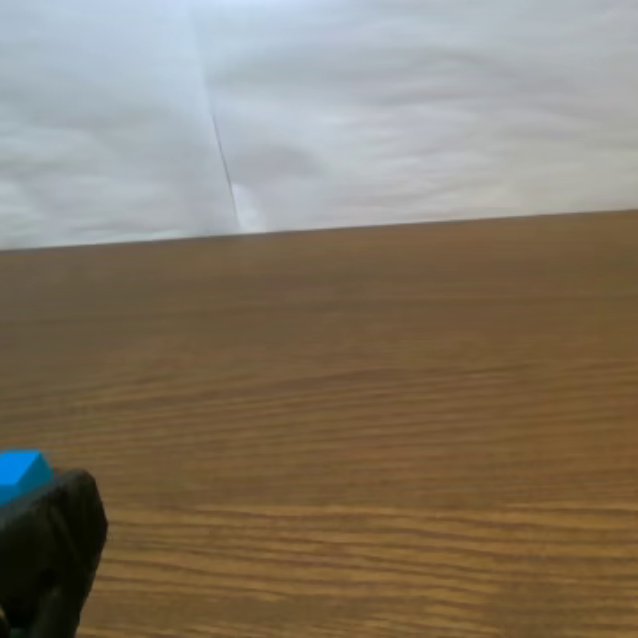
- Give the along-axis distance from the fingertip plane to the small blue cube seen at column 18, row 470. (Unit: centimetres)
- roughly 17.7 cm
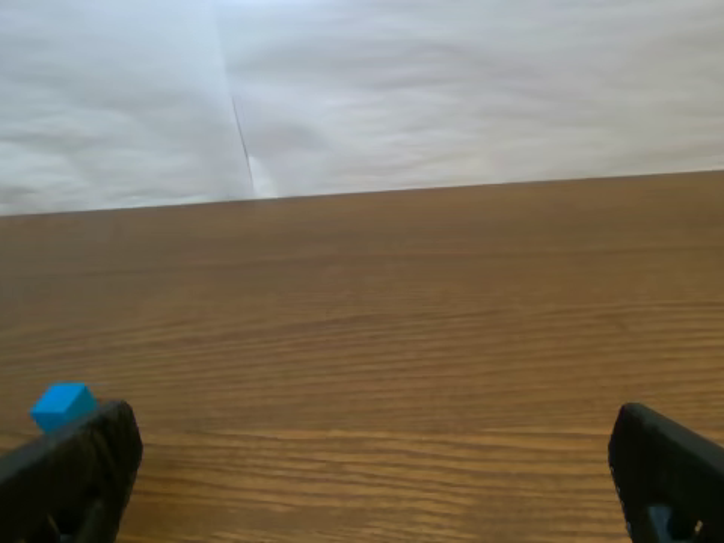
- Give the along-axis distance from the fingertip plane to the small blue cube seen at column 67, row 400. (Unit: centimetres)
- roughly 17.7 cm
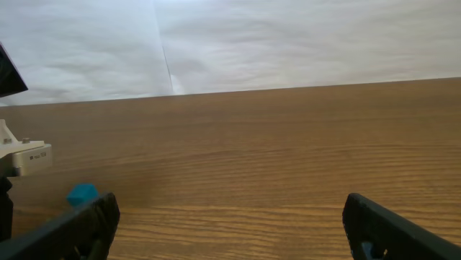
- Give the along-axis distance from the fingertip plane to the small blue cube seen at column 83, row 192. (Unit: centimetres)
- roughly 17.6 cm
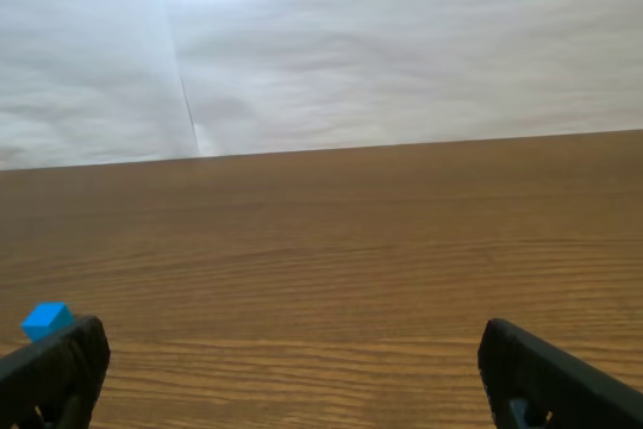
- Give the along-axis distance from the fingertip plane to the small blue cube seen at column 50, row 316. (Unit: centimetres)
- roughly 17.7 cm
